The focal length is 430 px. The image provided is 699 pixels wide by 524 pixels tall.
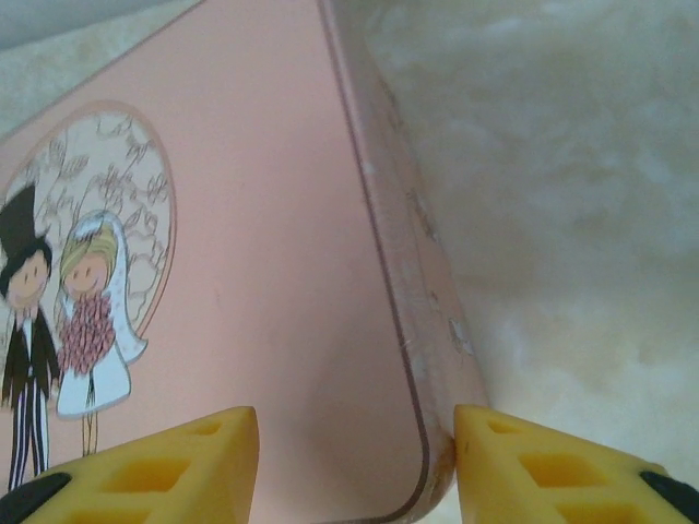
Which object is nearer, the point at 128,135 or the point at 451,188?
the point at 128,135

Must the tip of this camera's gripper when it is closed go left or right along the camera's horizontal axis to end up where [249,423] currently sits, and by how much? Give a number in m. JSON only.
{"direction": "left", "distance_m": 0.021}

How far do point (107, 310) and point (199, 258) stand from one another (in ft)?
0.136

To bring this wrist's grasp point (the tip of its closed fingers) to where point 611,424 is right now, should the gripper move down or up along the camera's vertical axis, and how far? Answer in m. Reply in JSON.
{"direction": "down", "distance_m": 0.019}

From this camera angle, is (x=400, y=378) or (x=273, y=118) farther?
(x=273, y=118)

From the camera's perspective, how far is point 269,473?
4.04 inches

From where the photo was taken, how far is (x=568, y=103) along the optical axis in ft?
0.581

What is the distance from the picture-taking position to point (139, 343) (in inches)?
5.14

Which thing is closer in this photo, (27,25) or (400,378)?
(400,378)

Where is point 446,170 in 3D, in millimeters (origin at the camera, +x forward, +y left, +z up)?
(194, -44, 43)

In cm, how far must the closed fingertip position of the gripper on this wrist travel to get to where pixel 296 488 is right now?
2.1

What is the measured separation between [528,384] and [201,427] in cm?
12.6

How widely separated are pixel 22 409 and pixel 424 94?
0.210 m

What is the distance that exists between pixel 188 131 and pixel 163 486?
0.359 ft

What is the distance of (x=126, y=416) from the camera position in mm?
127

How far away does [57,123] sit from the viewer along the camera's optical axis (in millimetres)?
179

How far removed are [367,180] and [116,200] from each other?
3.79 inches

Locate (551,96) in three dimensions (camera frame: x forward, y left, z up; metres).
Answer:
(0.181, -0.086, 0.072)

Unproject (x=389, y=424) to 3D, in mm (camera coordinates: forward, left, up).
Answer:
(92, -9, -34)

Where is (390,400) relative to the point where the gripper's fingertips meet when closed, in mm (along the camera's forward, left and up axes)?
(0, -8, 6)

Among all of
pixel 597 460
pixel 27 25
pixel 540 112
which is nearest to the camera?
pixel 597 460

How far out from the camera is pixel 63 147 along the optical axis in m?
0.173

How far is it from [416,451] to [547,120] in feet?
0.497

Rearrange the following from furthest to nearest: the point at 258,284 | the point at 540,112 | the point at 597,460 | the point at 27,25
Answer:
the point at 27,25
the point at 540,112
the point at 258,284
the point at 597,460

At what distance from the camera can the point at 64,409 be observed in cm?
14.0

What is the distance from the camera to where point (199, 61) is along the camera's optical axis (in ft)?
0.482

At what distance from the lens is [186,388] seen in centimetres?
11.9
